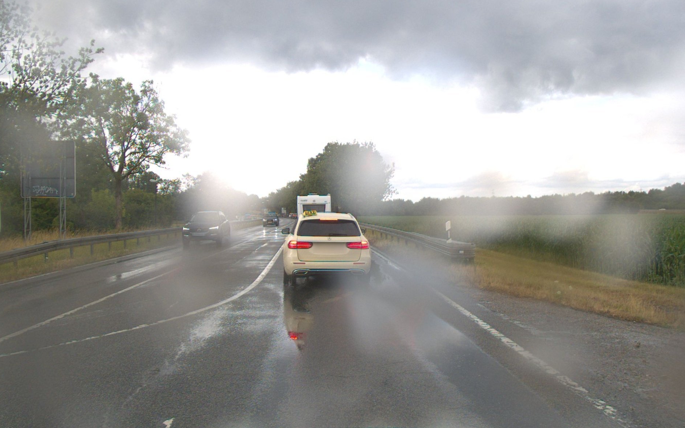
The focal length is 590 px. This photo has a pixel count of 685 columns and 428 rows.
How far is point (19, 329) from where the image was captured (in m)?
8.05

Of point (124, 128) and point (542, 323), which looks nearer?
point (542, 323)

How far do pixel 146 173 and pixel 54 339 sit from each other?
39.4 meters

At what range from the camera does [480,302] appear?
10.1m

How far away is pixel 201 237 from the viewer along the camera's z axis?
30.0 meters

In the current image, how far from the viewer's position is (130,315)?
9030mm

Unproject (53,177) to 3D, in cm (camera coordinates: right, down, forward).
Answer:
(-1441, -172, 2953)

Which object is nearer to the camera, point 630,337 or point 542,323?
point 630,337

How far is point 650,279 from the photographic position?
18050mm

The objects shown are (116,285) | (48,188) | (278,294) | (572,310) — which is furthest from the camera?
(48,188)

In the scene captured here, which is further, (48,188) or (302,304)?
(48,188)

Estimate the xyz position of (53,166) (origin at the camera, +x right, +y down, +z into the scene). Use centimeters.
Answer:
(-1440, -224, 2948)

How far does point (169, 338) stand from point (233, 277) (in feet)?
21.6

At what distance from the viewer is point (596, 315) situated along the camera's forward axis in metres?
9.34

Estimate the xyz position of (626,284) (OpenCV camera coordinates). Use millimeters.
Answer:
(7930, 1885, 16399)

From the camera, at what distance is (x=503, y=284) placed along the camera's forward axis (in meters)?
11.7

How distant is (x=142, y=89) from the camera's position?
4325 centimetres

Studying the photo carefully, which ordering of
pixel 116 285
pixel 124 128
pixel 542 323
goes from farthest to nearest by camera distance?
pixel 124 128 > pixel 116 285 > pixel 542 323

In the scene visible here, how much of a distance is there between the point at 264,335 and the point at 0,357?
2.89 metres

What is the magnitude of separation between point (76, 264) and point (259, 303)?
36.5ft

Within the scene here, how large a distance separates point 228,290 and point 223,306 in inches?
82.8

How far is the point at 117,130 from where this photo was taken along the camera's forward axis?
131 feet

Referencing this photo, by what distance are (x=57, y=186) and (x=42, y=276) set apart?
49.7 feet
